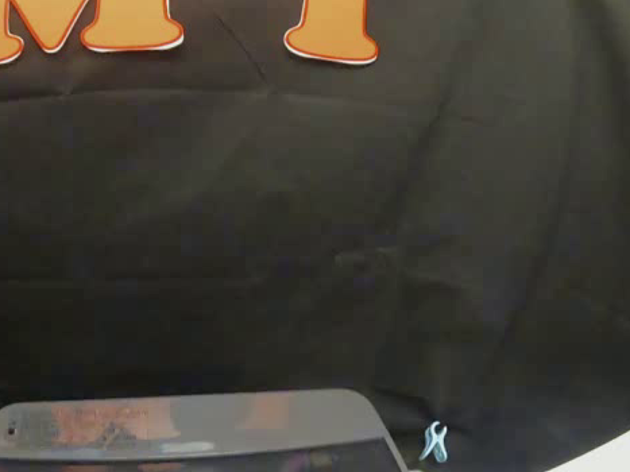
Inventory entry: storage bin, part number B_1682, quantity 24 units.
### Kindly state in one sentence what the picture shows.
The picture shows a dark, creased surface with orange letter-like cutouts at the top, a grey object with rounded corners at the bottom and a small pale blue clip-like item.

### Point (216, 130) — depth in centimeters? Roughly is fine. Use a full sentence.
From the viewpoint of this photo, point (216, 130) is 72 centimeters away.

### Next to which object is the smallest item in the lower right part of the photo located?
The small pale blue clip-like item is next to the grey object with rounded corners.

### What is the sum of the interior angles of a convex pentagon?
The interior angles of a convex pentagon sum to 540 degrees.

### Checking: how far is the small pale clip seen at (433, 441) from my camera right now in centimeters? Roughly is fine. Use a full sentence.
The estimated depth of the small pale clip seen at (433, 441) from the camera is 114 centimeters.

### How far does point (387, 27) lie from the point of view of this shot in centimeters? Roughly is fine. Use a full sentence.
Relative to the camera, point (387, 27) sits at a depth of 73 centimeters.

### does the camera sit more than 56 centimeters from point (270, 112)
Yes

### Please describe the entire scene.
A dark, slightly creased surface fills most of the view, with parts of orange letter-like cutouts along the top edge. A grey, partly translucent object with rounded corners appears at the bottom, and a small pale blue item resembling a clip lies near it. A white area is visible in the lower right corner.

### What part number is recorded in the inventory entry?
B_1682

